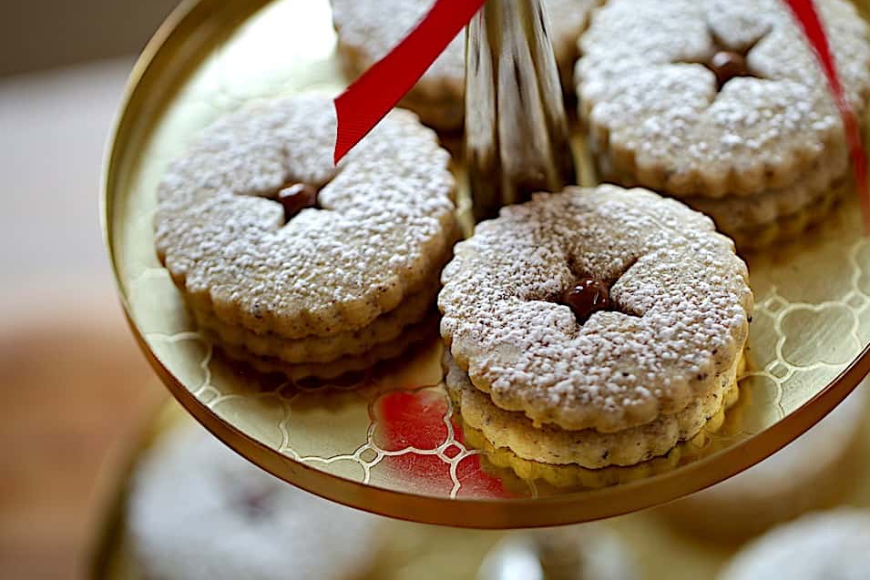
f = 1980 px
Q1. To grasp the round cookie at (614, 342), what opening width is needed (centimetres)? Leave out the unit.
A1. 6.2

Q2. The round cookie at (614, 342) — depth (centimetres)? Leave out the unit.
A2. 39.2

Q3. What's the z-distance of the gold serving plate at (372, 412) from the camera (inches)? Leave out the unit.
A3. 16.0

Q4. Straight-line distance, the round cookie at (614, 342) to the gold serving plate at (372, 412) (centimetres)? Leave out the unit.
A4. 5.4

